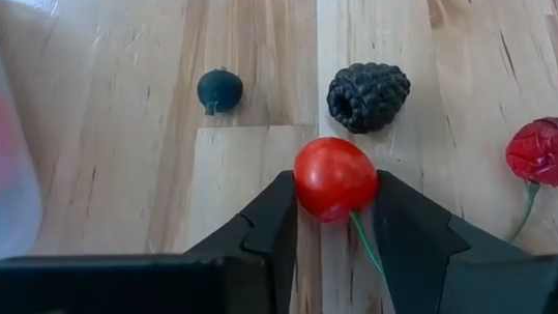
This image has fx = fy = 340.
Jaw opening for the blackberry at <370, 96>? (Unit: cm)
~2.6 cm
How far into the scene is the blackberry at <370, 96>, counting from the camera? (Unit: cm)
~10.0 cm
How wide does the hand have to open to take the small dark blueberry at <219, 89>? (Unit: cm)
~1.5 cm
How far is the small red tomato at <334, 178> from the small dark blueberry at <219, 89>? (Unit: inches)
~1.9 in
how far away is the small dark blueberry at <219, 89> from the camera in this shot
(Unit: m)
~0.113 m
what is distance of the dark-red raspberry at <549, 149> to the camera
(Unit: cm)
~9.6 cm
